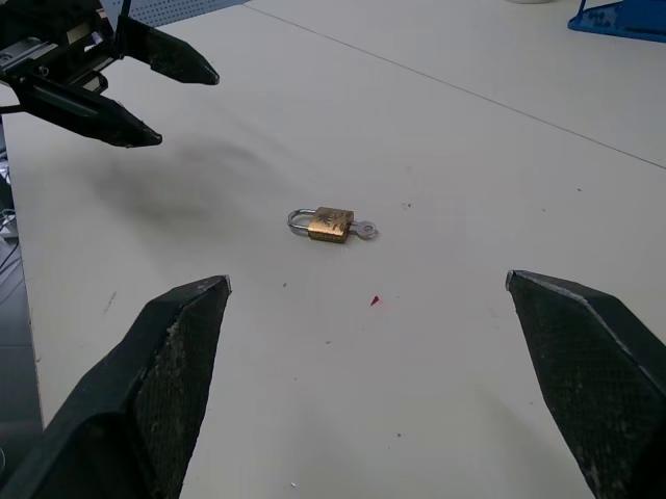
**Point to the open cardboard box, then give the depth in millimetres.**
There isn't an open cardboard box in this view.

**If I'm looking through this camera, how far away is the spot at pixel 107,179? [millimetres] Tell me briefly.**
Depth: 330 millimeters.

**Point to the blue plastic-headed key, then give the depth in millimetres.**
The camera can't see the blue plastic-headed key from here.

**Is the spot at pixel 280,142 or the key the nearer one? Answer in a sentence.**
That would be the key.

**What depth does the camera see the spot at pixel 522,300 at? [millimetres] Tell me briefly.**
Estimated at 95 millimeters.

